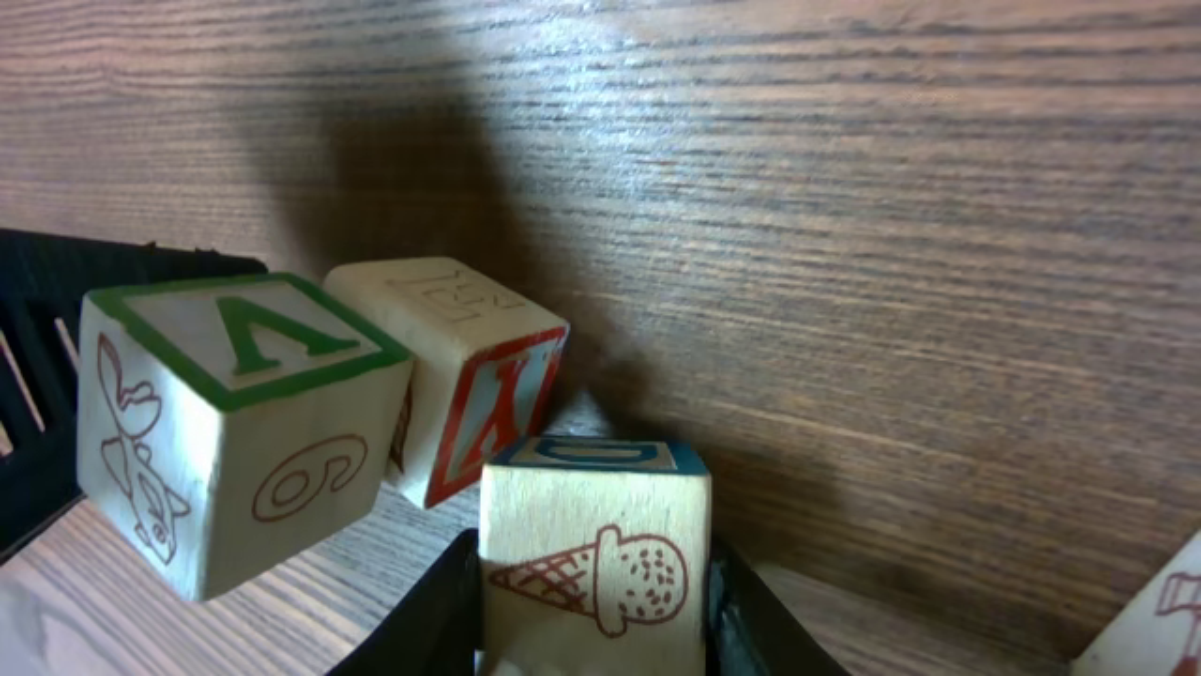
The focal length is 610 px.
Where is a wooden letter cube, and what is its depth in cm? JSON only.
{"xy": [244, 382], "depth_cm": 7.0}
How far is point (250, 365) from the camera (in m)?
0.073
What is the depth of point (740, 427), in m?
0.100
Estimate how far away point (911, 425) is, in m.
0.087
